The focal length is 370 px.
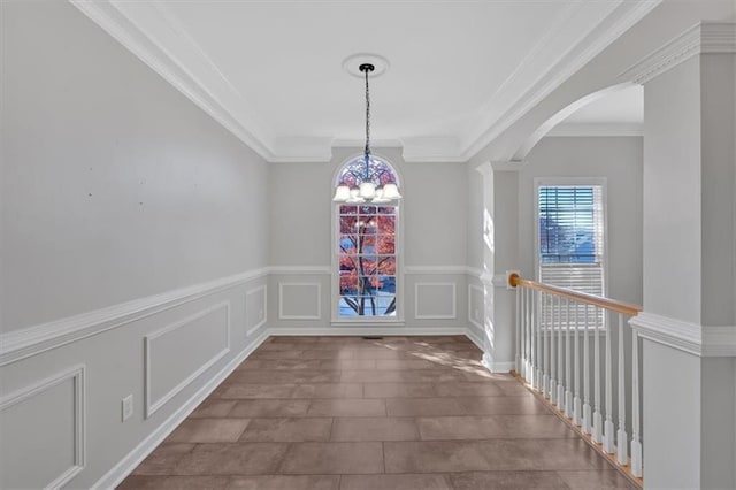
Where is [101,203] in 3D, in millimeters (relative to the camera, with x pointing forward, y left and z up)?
(2025, 1461, 230)

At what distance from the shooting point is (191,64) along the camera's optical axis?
9.21ft

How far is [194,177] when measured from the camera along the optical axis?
3.14 m

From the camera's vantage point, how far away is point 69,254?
5.92ft

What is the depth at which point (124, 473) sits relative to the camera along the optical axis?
2229mm

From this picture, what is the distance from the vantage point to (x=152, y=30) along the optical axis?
2309 millimetres

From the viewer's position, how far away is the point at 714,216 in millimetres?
1628

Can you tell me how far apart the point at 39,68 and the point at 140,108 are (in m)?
0.73

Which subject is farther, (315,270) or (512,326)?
(315,270)

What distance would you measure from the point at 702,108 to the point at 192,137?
10.8 feet

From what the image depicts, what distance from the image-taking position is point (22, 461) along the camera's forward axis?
157 centimetres

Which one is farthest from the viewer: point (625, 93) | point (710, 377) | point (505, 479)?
point (625, 93)

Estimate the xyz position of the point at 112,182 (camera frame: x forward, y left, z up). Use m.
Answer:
(2.11, 1.46, 0.36)

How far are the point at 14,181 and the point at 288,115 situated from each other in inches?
126

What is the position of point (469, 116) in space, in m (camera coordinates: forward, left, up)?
(4.44, -1.22, 1.54)

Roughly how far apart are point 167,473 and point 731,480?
2.95 m

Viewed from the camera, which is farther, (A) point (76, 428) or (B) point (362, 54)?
(B) point (362, 54)

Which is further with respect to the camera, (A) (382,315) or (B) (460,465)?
(A) (382,315)

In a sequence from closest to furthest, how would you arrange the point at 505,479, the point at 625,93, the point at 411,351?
the point at 505,479, the point at 625,93, the point at 411,351

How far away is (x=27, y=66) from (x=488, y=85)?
3342 millimetres

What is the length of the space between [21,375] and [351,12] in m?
2.59

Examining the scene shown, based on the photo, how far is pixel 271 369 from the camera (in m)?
4.10

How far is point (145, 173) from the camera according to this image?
2424 mm
